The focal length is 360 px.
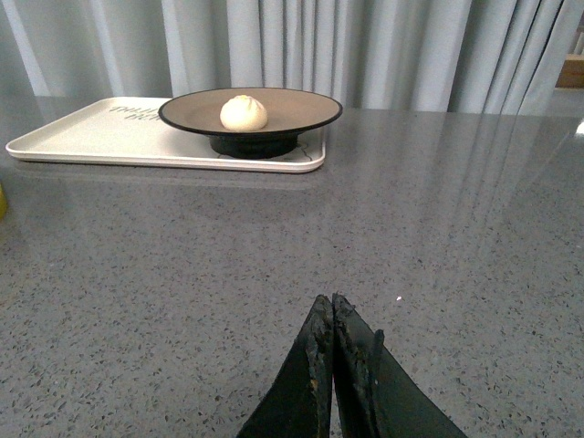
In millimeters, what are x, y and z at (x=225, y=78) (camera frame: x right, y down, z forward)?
(-127, -275, 688)

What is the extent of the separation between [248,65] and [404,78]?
0.285 m

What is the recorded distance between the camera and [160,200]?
350 mm

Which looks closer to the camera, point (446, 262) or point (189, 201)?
point (446, 262)

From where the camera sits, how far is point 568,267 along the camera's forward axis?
27.2cm

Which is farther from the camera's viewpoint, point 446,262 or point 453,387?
point 446,262

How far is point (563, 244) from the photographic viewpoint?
0.300 meters

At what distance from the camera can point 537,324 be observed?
222mm

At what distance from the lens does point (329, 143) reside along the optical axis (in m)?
0.496

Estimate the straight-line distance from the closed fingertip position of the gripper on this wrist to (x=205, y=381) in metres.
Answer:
0.114

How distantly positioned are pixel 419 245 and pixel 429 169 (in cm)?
17.0

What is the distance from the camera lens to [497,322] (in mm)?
222

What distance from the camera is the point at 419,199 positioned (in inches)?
14.22

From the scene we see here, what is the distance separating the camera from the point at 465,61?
631mm

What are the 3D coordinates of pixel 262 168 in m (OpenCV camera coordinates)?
(-0.033, -0.060, 0.400)

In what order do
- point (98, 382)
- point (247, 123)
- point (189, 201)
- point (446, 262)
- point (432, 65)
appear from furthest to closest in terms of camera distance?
point (432, 65) > point (247, 123) > point (189, 201) > point (446, 262) > point (98, 382)

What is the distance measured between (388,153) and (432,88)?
0.877 feet

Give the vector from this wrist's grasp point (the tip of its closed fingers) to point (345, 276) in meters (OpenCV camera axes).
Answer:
(0.030, 0.015, 0.157)

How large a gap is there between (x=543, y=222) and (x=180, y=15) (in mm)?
609

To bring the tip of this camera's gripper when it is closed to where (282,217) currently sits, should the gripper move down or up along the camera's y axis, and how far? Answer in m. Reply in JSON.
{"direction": "up", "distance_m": 0.028}

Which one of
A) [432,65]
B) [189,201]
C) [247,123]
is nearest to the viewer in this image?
[189,201]

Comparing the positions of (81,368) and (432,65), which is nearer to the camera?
(81,368)

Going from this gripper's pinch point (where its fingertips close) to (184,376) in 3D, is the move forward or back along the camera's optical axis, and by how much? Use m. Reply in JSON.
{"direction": "forward", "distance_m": 0.086}

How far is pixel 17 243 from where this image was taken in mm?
286

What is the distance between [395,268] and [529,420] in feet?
0.389

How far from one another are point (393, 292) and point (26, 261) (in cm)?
26.6

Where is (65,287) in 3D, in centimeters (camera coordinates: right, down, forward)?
(-15.3, 4.3, 24.2)
